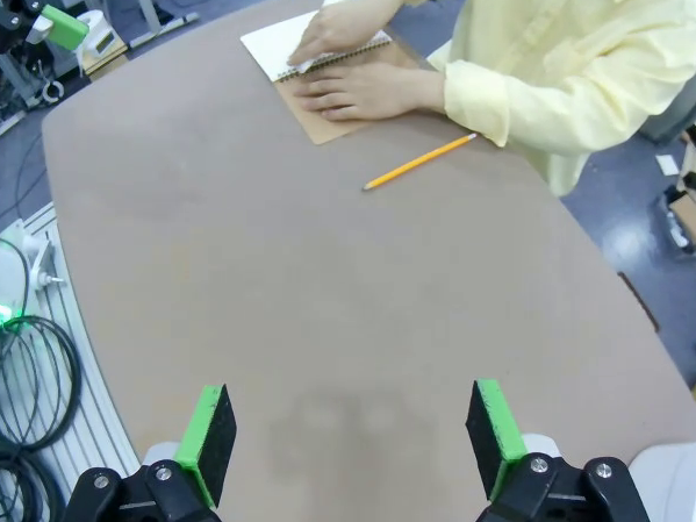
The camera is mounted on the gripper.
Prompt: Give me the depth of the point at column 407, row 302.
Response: 45.4 centimeters

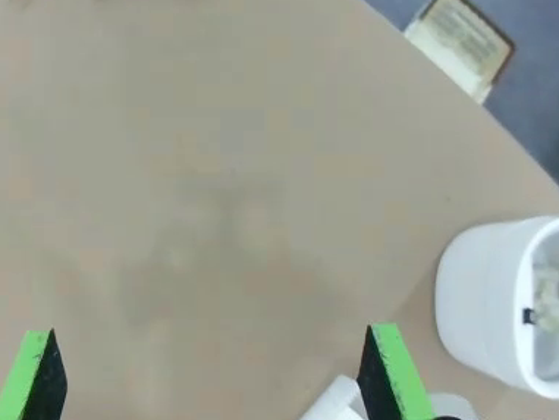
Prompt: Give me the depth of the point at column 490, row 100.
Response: 147.4 centimeters

